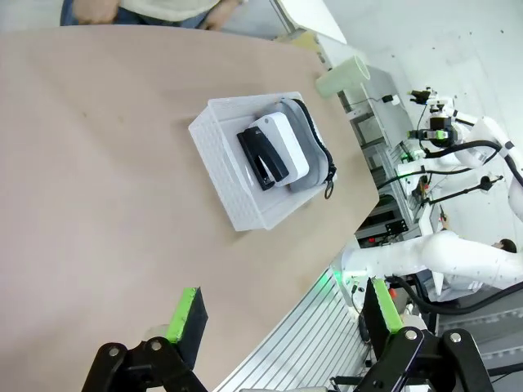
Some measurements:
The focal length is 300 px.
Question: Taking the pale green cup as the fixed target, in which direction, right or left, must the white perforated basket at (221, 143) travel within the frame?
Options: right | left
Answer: right

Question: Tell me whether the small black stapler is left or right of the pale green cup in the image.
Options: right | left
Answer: left

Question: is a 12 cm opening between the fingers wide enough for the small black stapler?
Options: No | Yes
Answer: Yes

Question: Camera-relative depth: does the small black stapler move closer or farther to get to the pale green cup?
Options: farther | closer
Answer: farther

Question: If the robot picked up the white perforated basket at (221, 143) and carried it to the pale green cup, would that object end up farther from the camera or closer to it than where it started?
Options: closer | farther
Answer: farther

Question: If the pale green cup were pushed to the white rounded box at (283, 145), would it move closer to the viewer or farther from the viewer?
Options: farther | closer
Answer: closer

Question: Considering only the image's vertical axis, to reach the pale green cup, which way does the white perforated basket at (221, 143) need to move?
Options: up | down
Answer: up

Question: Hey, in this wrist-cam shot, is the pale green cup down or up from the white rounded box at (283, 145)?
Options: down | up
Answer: up

